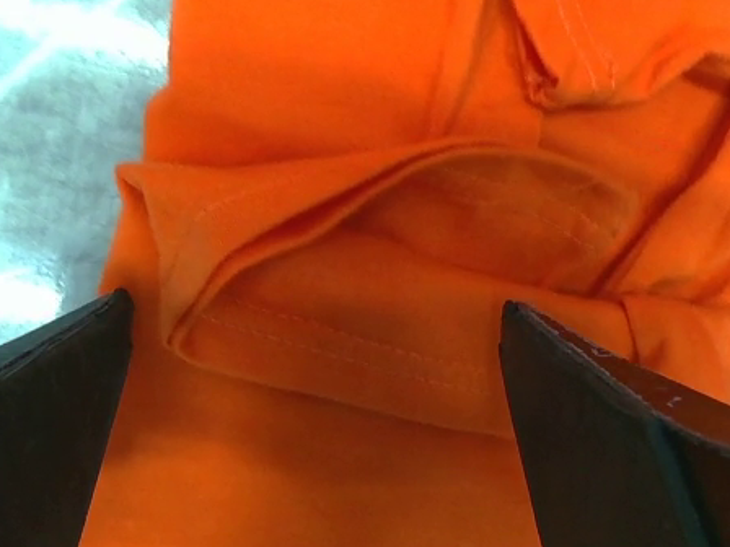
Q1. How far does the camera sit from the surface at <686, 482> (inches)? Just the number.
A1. 2.8

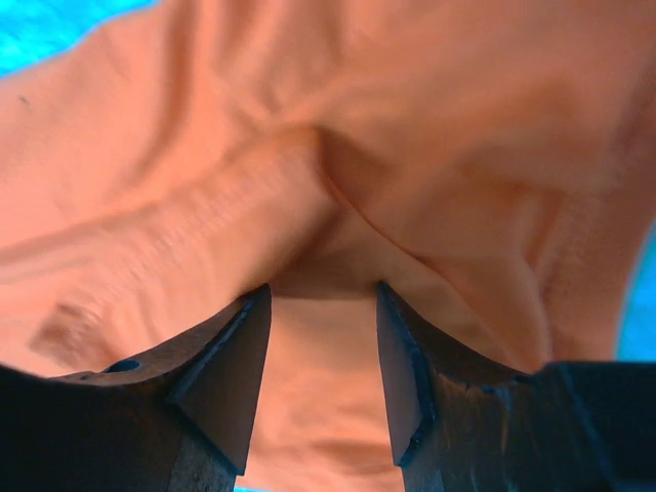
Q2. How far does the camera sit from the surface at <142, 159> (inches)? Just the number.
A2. 5.8

